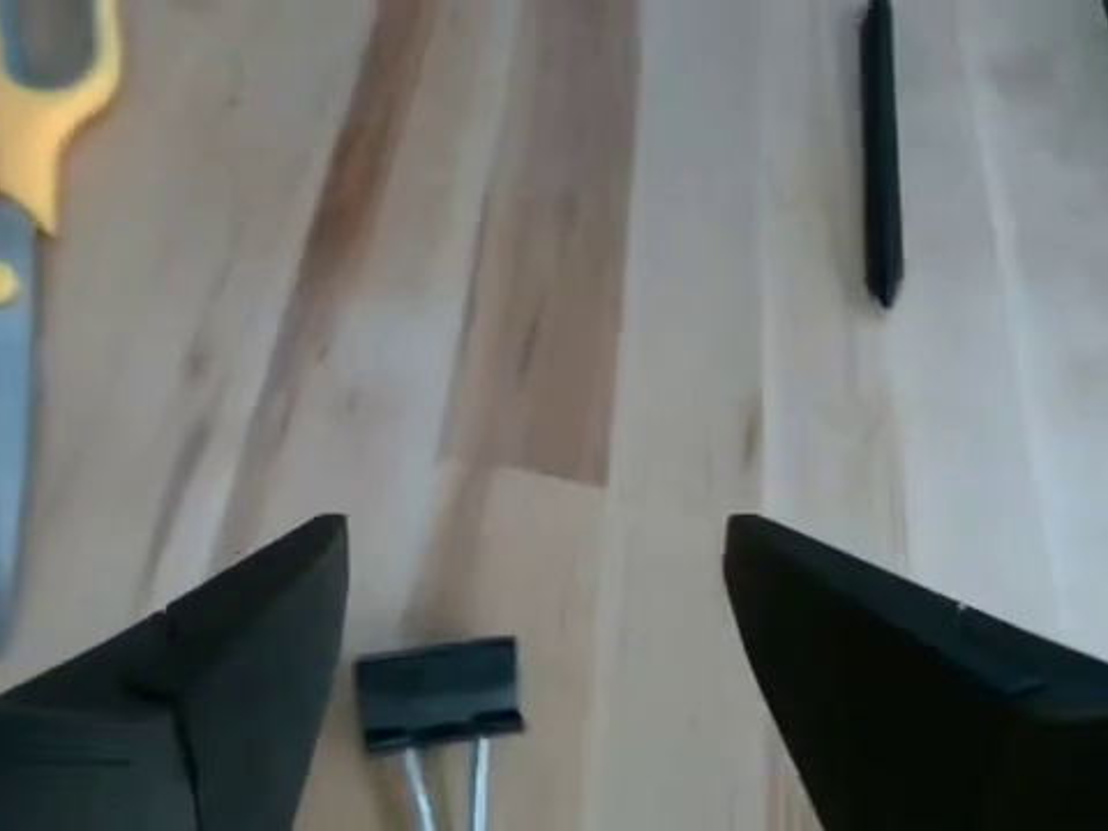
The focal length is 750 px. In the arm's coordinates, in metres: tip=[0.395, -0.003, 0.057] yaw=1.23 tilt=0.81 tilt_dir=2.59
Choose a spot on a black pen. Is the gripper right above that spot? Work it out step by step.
Black pen: pixel (880, 84)
Where the gripper would land: (458, 618)
Error right in the picture ≈ 0.146 m
Error up in the picture ≈ 0.189 m
Picture right, in the arm's axes = (cos(yaw), sin(yaw)) = (cos(1.23), sin(1.23)) = (0.334, 0.942)
Picture up, in the arm's axes = (-sin(yaw), cos(yaw)) = (-0.942, 0.334)
Move = error right * picture right + error up * picture up = 0.146 * (0.334, 0.942) + 0.189 * (-0.942, 0.334) = (-0.129, 0.201) m
New position = tip + move = (0.395, -0.003) + (-0.129, 0.201) = (0.266, 0.198) m
Distance to move = sqrt((-0.129)^2 + 0.201^2) = 0.239 m
Lined up (within 0.02 m)? 0.239 >= 0.02, so no
